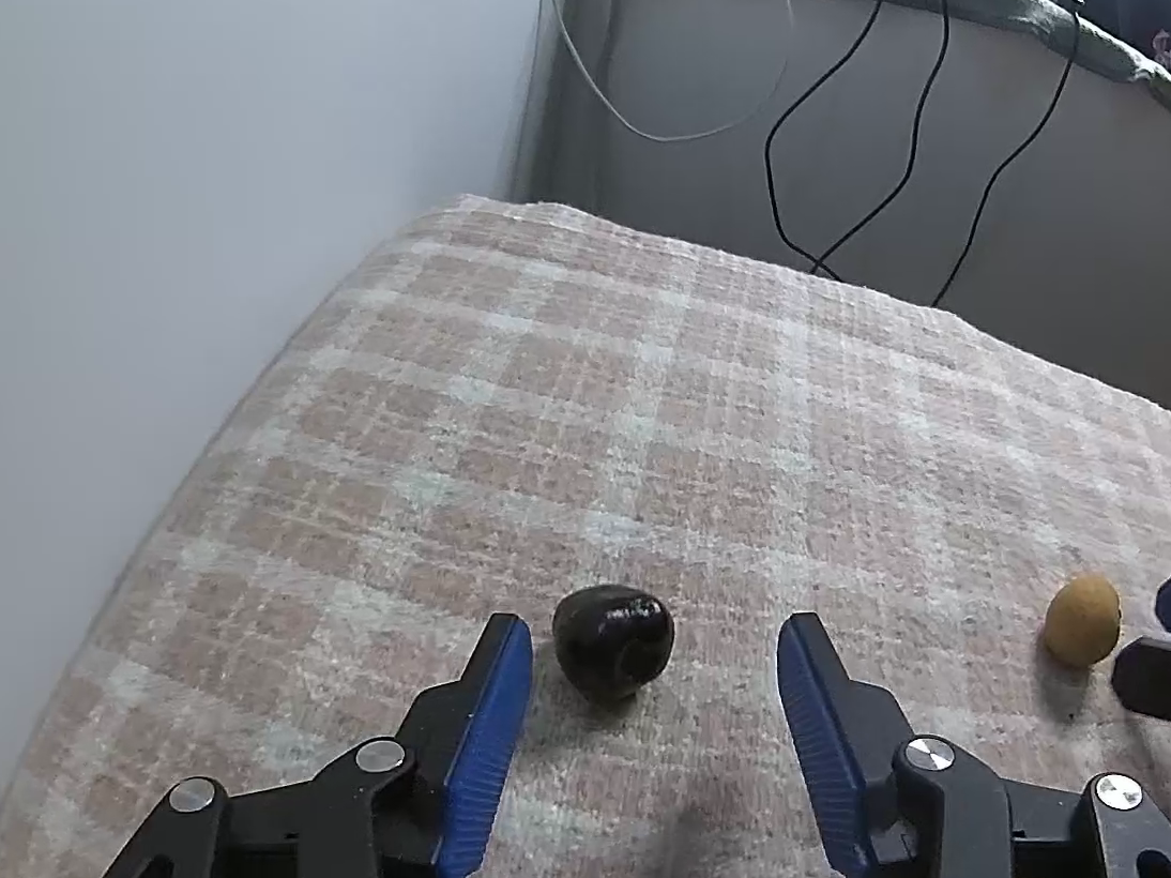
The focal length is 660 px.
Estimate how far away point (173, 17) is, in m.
0.10
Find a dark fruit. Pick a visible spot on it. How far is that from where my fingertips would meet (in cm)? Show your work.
Where the fingertips would meet: pixel (654, 632), depth: about 13.1 cm
Dark fruit: pixel (612, 638), depth: about 12.8 cm
Forward = object depth - fingertip depth = 12.8 - 13.1 = -0.3 cm
Right of the fingertips: about -0.8 cm
Down from the fingertips: about 0.1 cm
Total distance = sqrt(forward^2 + right^2 + down^2) = sqrt((-0.3)^2 + (-0.8)^2 + 0.1^2) = 0.9 cm
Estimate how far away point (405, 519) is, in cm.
15.7
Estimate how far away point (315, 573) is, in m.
0.14
